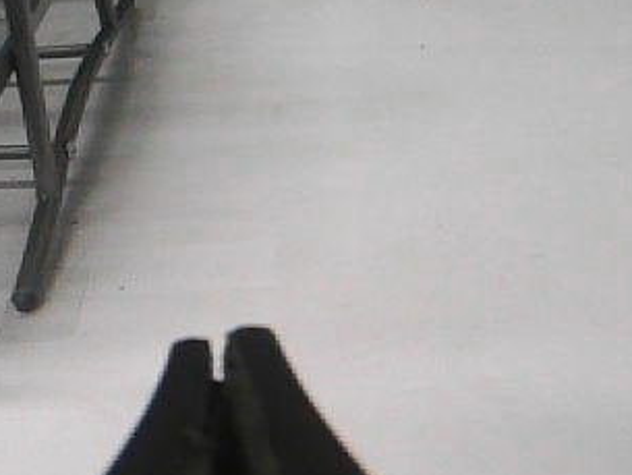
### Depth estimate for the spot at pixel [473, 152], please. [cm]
46.2 cm

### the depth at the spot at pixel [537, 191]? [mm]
435 mm

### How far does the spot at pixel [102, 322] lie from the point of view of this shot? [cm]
38.4 cm

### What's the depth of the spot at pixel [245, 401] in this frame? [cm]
9.6 cm

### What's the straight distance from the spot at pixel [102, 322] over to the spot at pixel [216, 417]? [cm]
29.9 cm

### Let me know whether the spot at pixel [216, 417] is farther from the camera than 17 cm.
no

